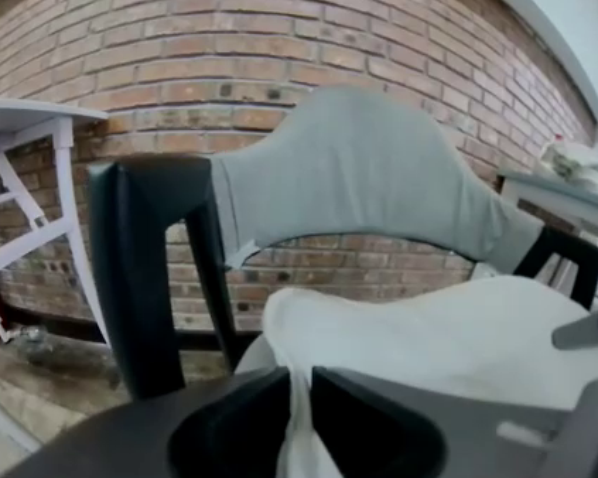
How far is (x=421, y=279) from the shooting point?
71.1 centimetres

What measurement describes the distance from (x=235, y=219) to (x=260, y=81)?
420 mm

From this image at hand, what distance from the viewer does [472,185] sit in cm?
32.7

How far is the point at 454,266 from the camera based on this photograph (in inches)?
28.34

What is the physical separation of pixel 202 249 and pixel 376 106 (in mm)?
359

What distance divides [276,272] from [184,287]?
0.929 feet

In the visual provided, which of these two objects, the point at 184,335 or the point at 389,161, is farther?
the point at 184,335

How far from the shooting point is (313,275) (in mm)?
632

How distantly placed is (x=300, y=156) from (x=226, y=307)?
0.222m

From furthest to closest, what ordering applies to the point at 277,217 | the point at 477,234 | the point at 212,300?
the point at 477,234 → the point at 277,217 → the point at 212,300

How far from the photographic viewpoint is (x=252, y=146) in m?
0.234

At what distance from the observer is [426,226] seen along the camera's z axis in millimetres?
371

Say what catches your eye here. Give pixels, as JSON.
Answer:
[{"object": "cushion", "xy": [434, 334]}, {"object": "brick wall", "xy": [265, 37]}]

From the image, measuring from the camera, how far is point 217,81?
0.424 meters

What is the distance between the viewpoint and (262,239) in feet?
0.866

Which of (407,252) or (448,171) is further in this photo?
(407,252)

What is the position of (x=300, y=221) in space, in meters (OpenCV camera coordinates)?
(0.002, -0.026, 0.317)

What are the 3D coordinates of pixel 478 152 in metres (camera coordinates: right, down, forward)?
(0.590, -0.305, 0.575)
